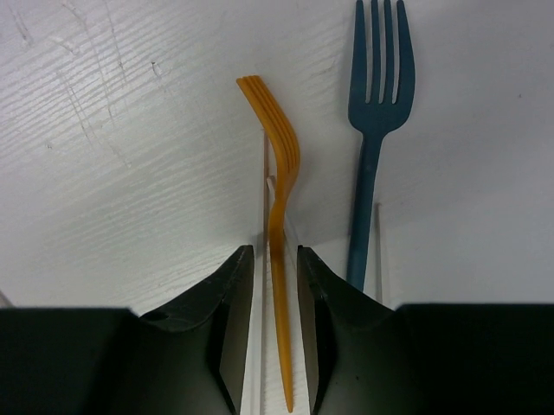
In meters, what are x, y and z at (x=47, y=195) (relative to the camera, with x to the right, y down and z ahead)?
(-0.098, -0.004, 0.146)

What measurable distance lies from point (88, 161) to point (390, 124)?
12.5cm

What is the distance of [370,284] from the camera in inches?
6.47

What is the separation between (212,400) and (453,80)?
136 millimetres

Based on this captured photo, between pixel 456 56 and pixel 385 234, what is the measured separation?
77 millimetres

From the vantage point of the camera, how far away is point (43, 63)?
12.8 centimetres

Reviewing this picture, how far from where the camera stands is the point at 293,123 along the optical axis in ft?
0.449

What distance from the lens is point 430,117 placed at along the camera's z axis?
13.7 centimetres

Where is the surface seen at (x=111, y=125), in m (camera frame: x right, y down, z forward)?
(-0.065, -0.032, 0.136)

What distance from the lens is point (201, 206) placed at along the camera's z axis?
5.87 inches

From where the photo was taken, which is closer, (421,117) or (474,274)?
(421,117)

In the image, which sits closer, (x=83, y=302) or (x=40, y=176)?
(x=40, y=176)

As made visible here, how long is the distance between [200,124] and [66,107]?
5.3cm

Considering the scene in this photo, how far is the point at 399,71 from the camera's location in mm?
130

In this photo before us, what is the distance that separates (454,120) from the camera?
0.450ft

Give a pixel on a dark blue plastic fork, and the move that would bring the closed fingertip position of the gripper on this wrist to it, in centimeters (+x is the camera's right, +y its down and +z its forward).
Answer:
(379,104), offset (4.1, -6.1, -1.6)

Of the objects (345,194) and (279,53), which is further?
(345,194)

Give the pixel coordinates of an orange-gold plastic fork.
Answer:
(279, 173)

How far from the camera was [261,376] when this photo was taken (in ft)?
0.607
